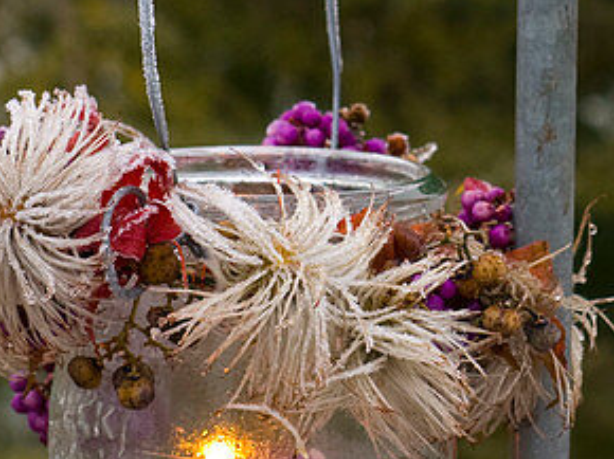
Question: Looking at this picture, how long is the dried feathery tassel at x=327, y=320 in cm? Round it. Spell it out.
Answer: Seven centimetres.

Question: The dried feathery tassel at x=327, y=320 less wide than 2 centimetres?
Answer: No.

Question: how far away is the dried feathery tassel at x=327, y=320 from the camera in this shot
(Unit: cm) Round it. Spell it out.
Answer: Seventy-eight centimetres.

